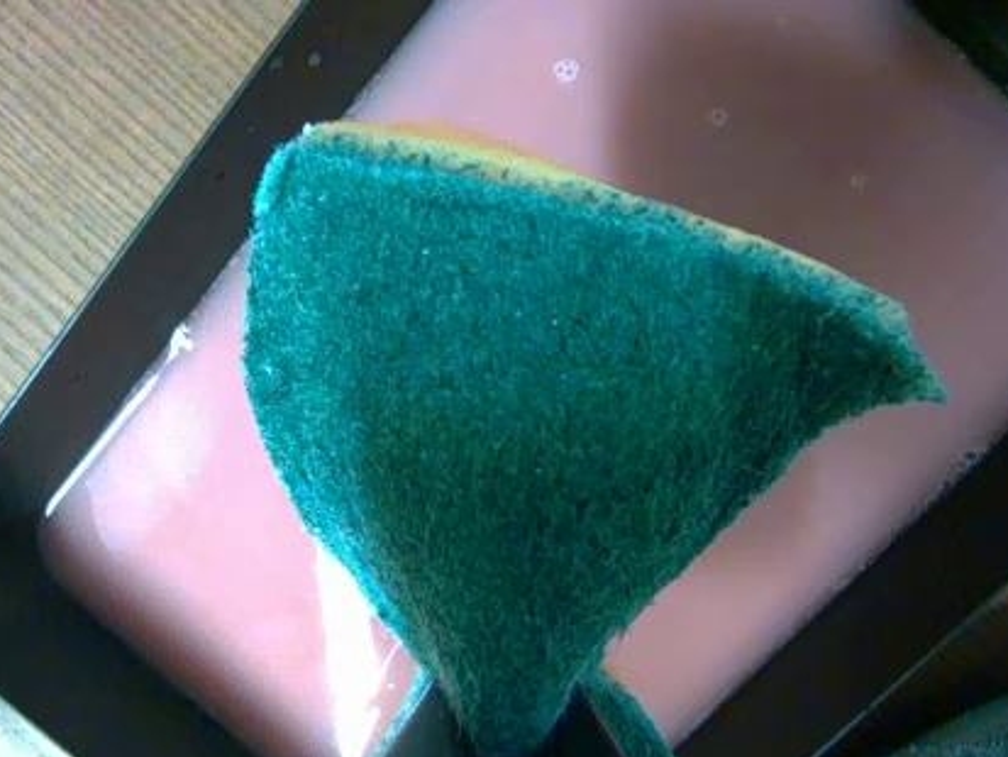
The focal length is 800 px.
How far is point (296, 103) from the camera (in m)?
0.178
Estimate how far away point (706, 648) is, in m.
0.212
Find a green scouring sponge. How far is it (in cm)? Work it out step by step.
Pixel: (550, 362)
Opposite edges: (428, 670), (641, 201)
Size in the image = √((641 − 428)² + (670 − 201)²) = 515 px
Actual size ≈ 5.0 cm
Distance = focal length × actual size / size in the image = 800 × 5.0 / 515 = 7.8 cm
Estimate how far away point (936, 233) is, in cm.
18.8
